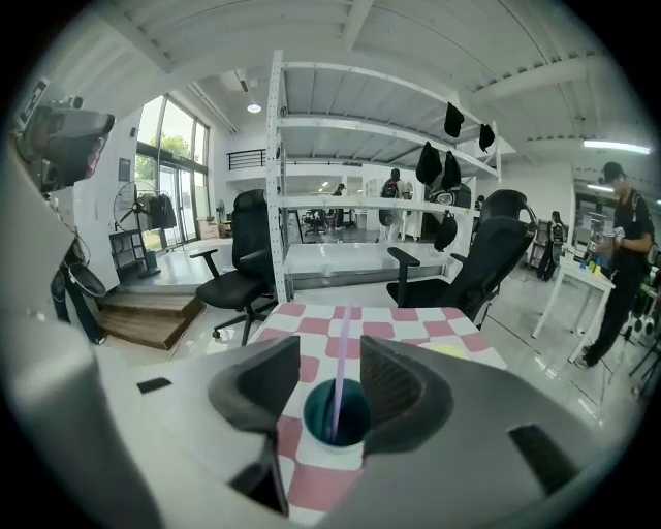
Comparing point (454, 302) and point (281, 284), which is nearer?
point (454, 302)

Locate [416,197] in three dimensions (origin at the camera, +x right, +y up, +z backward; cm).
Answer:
(209.3, 156.6, -337.7)

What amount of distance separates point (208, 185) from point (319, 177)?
14.491 feet

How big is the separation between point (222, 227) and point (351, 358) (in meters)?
5.827

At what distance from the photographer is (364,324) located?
40.5 centimetres

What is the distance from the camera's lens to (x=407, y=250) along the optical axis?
1227 mm

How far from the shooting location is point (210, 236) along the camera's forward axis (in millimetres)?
4288

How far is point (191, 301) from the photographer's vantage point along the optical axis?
123.3 cm

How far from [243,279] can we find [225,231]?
15.922 ft

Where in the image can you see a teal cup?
(338, 414)

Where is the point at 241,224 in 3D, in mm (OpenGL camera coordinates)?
(-778, 319, -1214)

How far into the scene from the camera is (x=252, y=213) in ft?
3.902

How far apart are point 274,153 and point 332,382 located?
2.919 feet

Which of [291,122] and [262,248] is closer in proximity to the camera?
[291,122]

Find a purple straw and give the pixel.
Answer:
[341, 356]

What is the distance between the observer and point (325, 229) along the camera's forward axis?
16.368 ft

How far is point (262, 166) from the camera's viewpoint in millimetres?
5532

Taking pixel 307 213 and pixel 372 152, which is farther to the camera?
pixel 307 213

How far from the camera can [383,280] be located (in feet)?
5.775
